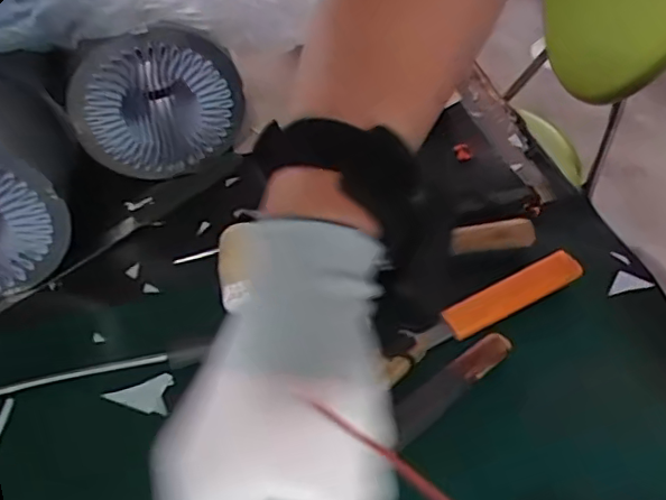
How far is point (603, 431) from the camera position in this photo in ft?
1.50

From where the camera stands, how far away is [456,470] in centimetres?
42.9

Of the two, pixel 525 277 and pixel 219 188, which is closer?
pixel 525 277

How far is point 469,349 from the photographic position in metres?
0.47

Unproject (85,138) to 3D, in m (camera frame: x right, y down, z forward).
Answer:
(-0.231, -0.104, 0.602)

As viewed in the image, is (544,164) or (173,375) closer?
(173,375)

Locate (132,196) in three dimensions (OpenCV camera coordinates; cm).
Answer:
(-19.8, -5.3, 63.6)

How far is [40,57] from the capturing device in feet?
1.91

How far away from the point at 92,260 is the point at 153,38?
20.3 centimetres

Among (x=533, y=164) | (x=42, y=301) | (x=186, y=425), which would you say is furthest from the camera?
(x=533, y=164)

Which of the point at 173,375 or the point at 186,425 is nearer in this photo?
the point at 186,425

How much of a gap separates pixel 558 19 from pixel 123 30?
823mm

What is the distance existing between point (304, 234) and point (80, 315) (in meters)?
0.36

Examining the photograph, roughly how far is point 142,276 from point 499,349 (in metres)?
0.31

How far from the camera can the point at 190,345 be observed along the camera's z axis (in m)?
0.48

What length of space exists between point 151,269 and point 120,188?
11.0 centimetres

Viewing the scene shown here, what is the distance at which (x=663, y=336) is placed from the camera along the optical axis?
19.72 inches

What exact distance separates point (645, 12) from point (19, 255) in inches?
43.11

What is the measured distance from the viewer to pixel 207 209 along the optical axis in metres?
0.63

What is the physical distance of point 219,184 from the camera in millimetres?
654

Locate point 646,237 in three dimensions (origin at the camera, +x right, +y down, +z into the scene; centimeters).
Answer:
(81.7, -3.4, 167.9)

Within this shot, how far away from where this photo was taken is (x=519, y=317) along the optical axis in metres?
0.49

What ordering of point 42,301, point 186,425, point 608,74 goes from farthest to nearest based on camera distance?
1. point 608,74
2. point 42,301
3. point 186,425
